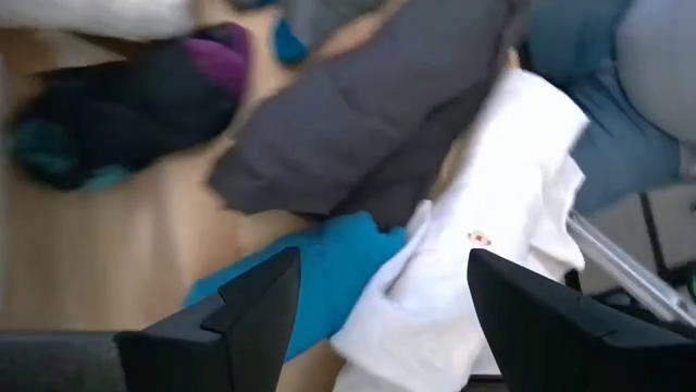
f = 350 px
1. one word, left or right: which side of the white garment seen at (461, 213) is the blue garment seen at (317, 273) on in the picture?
left
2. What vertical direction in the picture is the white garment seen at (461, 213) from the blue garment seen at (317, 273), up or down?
up
